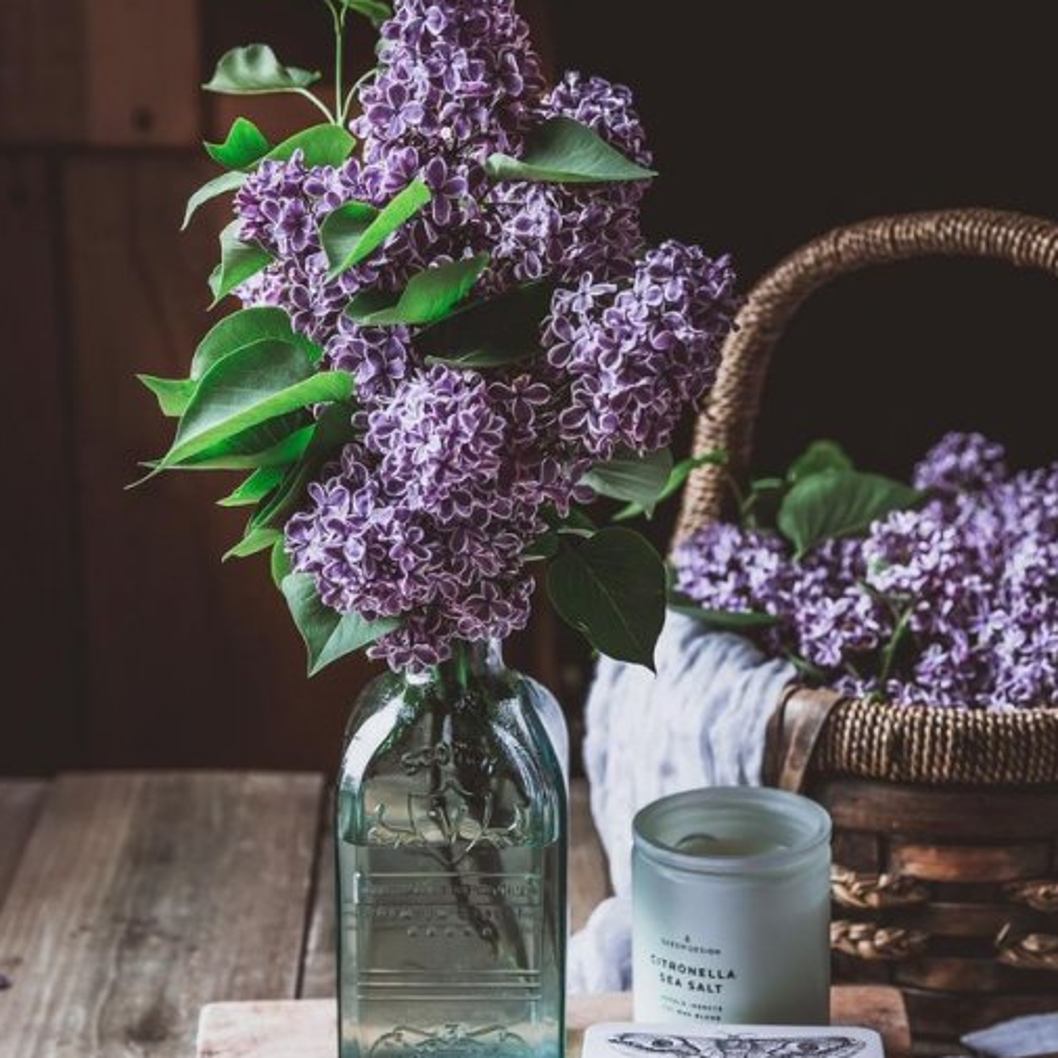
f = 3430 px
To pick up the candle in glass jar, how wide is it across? My estimate is 0.08 metres.
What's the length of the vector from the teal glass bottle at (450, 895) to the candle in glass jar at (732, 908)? approx 0.11 metres
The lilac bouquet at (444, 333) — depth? Depth: 1.26 metres.
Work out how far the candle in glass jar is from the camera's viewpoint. Maybe 1.37 metres.
